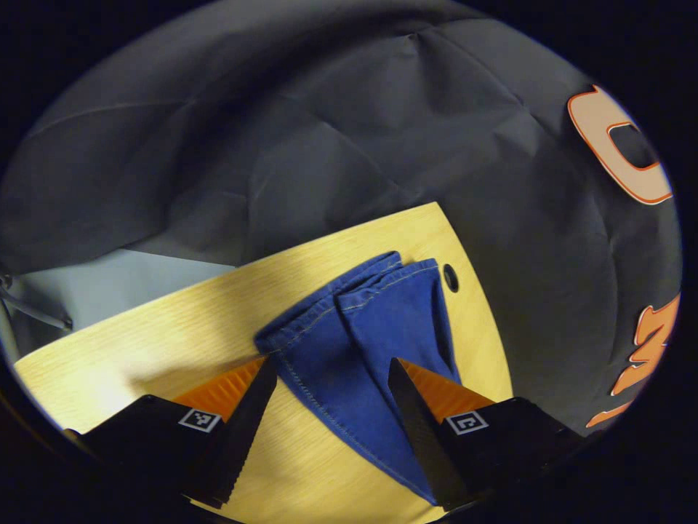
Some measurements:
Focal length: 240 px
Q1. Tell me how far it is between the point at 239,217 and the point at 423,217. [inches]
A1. about 20.0 in

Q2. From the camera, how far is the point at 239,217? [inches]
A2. about 24.8 in

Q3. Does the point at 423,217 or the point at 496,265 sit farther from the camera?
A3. the point at 496,265

